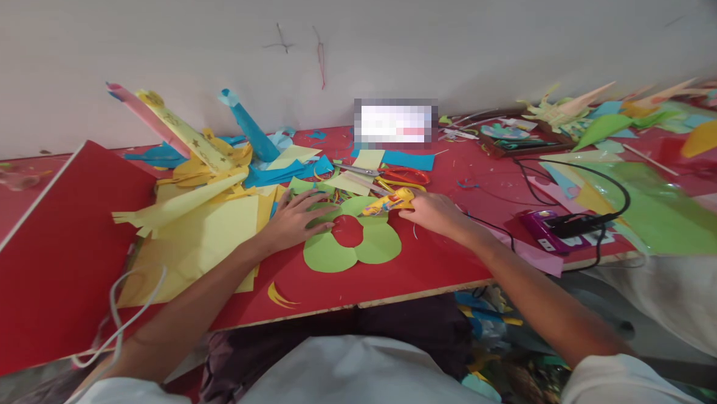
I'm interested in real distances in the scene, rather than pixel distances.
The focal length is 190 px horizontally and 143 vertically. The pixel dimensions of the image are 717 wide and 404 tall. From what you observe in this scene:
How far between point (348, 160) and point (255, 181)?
0.234m

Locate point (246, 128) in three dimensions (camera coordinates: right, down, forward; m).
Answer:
(-0.230, -0.199, 0.368)

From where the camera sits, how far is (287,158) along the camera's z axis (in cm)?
46.5

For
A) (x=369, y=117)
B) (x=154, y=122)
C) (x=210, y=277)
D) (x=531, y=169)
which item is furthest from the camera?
(x=531, y=169)

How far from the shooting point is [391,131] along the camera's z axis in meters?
0.505

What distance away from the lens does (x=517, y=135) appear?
1.924ft

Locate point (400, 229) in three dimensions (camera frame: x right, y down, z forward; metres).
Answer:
(0.082, 0.071, 0.389)

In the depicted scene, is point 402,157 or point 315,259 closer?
point 315,259

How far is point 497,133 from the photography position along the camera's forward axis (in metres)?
0.577

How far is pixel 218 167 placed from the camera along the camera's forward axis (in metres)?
0.417

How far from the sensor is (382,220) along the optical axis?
390 mm

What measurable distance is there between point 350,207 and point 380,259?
0.460 feet

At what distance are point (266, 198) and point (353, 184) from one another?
0.639 ft

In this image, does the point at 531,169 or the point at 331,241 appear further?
the point at 531,169

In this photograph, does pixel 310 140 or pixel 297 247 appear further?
pixel 310 140

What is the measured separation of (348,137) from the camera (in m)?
0.538

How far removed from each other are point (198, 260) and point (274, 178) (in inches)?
10.14

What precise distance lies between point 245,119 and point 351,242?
37.8 cm

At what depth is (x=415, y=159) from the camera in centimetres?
50.1

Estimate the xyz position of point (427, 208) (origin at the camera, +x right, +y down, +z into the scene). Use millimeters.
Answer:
(112, 15, 331)

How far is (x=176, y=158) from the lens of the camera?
449mm

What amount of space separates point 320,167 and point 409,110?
0.992 feet

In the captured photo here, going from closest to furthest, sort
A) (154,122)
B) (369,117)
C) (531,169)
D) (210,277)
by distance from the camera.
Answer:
(210,277), (154,122), (369,117), (531,169)
